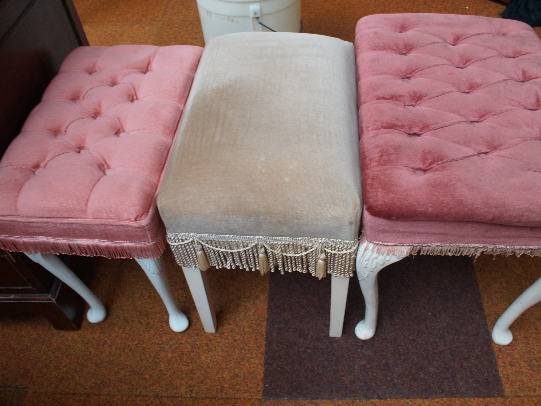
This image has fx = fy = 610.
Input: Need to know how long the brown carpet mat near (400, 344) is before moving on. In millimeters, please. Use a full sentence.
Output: At its longest, the brown carpet mat near (400, 344) measures roughly 509mm.
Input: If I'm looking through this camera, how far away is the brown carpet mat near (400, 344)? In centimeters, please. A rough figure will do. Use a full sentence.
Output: Seen from the camera, the brown carpet mat near (400, 344) lies at a depth of 139cm.
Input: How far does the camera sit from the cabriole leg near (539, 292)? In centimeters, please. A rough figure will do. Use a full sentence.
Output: Seen from the camera, the cabriole leg near (539, 292) lies at a depth of 123cm.
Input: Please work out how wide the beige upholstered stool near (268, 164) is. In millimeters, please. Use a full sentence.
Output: The span of the beige upholstered stool near (268, 164) from edge to edge is 355mm.
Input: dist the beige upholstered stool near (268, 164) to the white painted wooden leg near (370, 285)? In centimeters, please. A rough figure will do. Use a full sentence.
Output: The estimated distance from the white painted wooden leg near (370, 285) to the beige upholstered stool near (268, 164) is 33cm.
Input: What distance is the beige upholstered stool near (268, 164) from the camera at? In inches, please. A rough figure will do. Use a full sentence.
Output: The camera is separated from the beige upholstered stool near (268, 164) by 43in.
